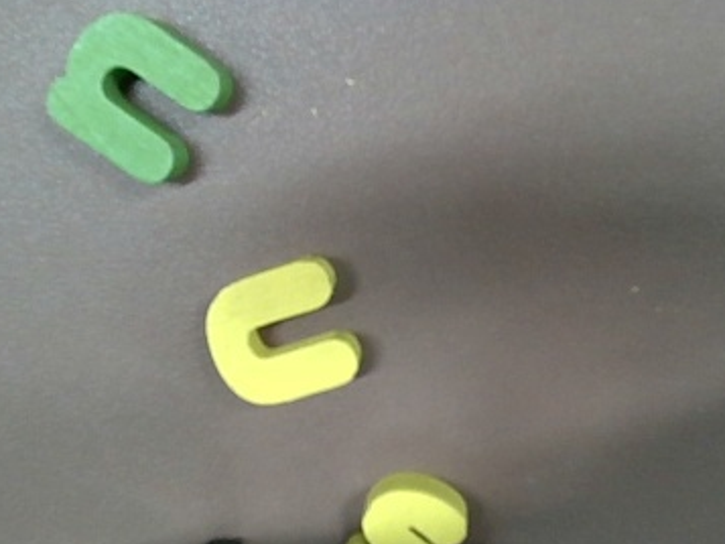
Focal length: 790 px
The green u-shaped letter at pixel (108, 51) has a depth from the camera of 131 millimetres.
By my estimate, pixel (695, 323) is 138 millimetres from the camera.
The depth at pixel (155, 277) is 146 millimetres.
The distance between the lens and pixel (120, 106) is 134 millimetres.
